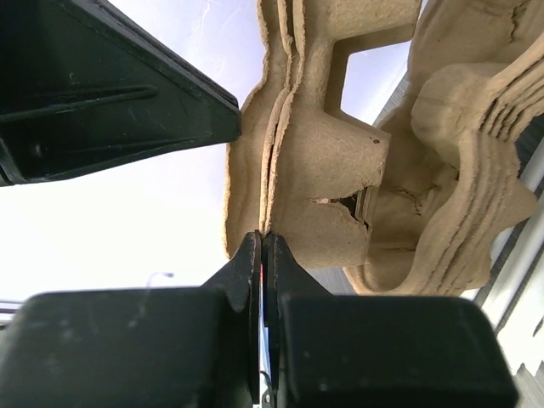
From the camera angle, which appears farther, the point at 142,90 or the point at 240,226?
the point at 240,226

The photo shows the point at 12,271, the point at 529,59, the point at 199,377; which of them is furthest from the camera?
the point at 12,271

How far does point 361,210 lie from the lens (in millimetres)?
150

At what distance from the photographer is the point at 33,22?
9.7 centimetres

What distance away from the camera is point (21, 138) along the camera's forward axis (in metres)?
0.11

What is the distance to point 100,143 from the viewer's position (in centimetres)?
12.1

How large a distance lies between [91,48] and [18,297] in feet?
2.01

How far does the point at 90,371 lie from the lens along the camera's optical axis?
3.0cm

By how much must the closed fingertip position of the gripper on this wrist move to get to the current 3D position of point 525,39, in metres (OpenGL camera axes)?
(0.120, 0.094, -0.004)

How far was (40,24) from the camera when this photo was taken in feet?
0.32

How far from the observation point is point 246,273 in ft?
0.32

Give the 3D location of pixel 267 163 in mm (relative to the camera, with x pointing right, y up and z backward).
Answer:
(-2, 16, -135)

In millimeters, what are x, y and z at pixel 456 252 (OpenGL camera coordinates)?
(75, -20, -136)

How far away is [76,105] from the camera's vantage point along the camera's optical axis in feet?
0.36

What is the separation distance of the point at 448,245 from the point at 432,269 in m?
0.01

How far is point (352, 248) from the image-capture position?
15.0cm

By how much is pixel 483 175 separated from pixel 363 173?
0.04m

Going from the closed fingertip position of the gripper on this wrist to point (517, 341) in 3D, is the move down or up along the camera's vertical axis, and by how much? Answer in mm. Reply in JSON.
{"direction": "down", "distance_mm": 49}

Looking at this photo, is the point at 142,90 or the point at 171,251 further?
the point at 171,251

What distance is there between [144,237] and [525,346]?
1.515 ft

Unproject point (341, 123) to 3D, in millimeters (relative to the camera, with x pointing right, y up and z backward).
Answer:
(28, 33, -139)

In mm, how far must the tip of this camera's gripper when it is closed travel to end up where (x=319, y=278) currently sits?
218

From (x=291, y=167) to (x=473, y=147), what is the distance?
0.07 meters

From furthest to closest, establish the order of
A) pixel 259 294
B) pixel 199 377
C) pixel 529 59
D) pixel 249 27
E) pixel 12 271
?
pixel 12 271 > pixel 249 27 > pixel 529 59 > pixel 259 294 > pixel 199 377

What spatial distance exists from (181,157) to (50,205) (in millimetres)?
192

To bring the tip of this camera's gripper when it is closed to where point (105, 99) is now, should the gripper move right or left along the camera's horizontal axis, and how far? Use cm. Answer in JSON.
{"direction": "left", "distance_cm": 5.5}
